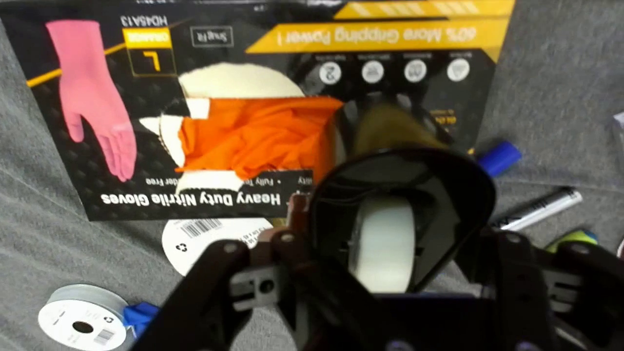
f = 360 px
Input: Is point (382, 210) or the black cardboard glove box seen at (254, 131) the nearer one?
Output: Going with point (382, 210).
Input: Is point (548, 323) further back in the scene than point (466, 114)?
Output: No
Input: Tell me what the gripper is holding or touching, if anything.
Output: The gripper appears to be holding a glossy black cup-like object with something whitish inside it.
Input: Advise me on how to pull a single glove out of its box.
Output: Hold the box steady and gently pinch one layer of the orange material, pulling slowly so the others stay inside.
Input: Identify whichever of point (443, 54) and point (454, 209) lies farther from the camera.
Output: Point (443, 54), by depth.
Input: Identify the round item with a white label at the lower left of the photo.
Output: It is a spool of silvery-grey ribbon.
